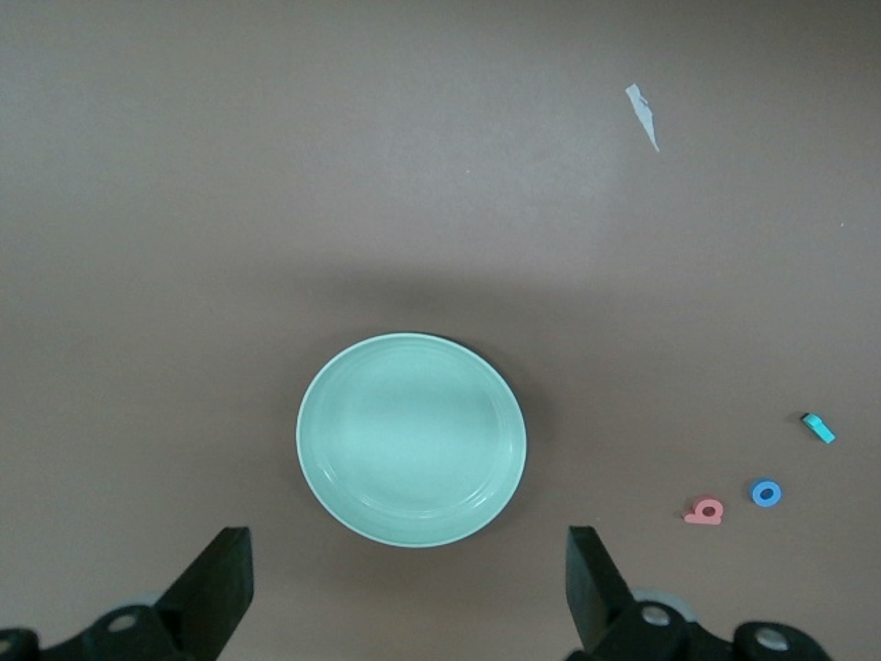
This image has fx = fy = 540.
> How far laterally do the gripper fingers have to travel to be aligned with the green plate located at [409, 438], in mm? Roughly is fine.
22 millimeters left.
